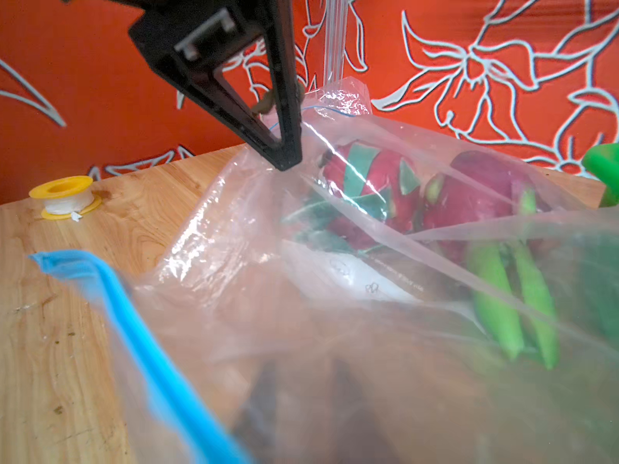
Distance of the surface at <613, 40> relative to the surface at <34, 45>? Report lengths in millimeters. Number only. 776
Range to the surface at <540, 91>? Report lengths in millimeters. Number only. 439
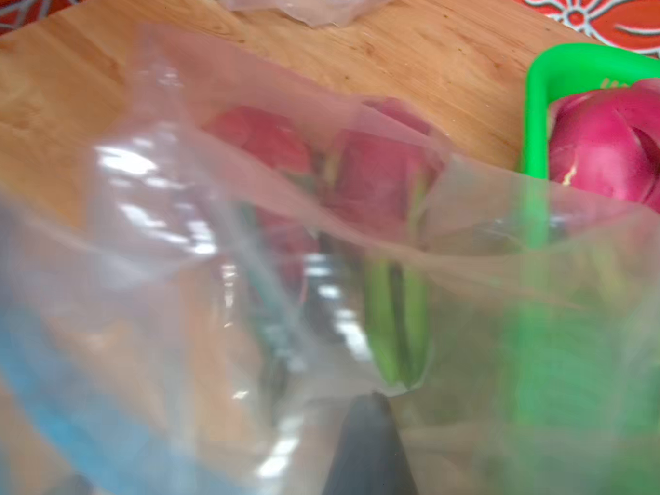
Distance of the surface at <492, 49> relative to the surface at <114, 86>? Report lengths in millimeters. Number only. 431
Range to the surface at <114, 86>? Report lengths in millimeters. Number only. 343
